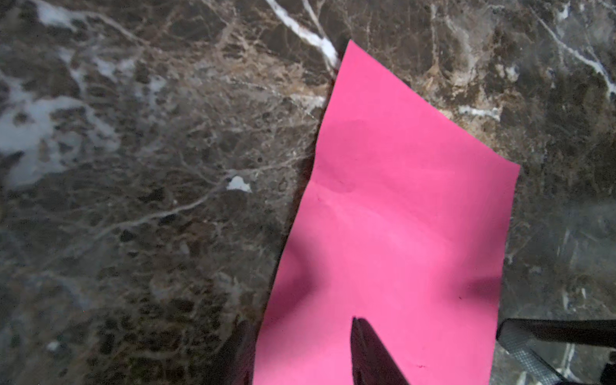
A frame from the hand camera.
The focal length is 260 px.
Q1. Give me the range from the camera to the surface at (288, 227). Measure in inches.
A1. 4.3 in

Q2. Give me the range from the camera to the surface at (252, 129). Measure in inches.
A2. 4.1 in

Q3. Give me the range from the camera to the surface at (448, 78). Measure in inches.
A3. 6.2 in

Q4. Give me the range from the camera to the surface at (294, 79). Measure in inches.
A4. 4.4 in

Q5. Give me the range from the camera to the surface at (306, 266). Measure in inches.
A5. 4.4 in

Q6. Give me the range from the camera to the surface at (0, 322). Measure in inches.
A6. 2.8 in

